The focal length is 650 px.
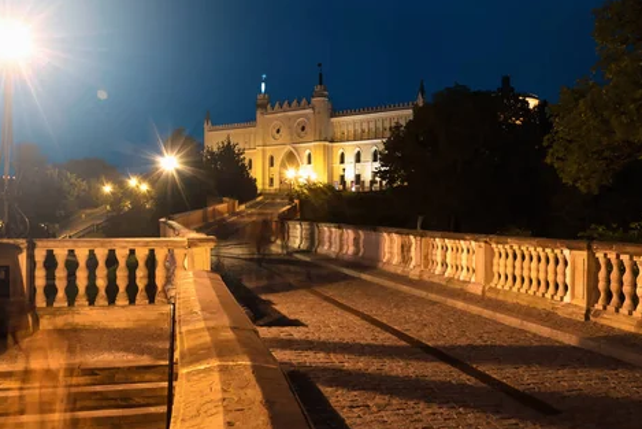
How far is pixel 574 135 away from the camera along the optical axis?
573 inches

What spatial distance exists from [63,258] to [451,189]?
2562 centimetres

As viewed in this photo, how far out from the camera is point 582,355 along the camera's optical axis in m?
7.53

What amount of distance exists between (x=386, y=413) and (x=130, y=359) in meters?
3.74

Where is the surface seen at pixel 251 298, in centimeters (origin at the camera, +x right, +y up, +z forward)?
(-139, -166, 1311)

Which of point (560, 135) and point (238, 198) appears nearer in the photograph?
point (560, 135)

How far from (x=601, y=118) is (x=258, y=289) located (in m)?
8.30

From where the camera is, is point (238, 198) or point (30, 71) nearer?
point (30, 71)

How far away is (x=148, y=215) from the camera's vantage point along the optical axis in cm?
5299

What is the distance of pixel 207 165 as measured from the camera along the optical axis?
72.4 m

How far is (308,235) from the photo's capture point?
28.3m

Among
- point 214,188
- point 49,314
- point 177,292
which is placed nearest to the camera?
point 177,292

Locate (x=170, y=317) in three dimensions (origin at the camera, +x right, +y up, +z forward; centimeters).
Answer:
(-211, -144, 930)

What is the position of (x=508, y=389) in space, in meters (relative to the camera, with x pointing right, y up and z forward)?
(1.76, -1.64, 6.05)

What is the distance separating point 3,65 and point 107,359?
8347mm

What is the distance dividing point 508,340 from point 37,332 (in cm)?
649

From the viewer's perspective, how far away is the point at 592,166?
47.9 feet

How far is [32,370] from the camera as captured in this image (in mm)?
7676

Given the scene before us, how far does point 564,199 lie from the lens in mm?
25177

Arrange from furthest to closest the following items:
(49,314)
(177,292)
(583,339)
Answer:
(49,314), (583,339), (177,292)

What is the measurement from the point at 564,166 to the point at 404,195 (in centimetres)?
2007

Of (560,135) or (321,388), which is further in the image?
(560,135)

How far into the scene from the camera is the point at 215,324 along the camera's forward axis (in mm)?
4639
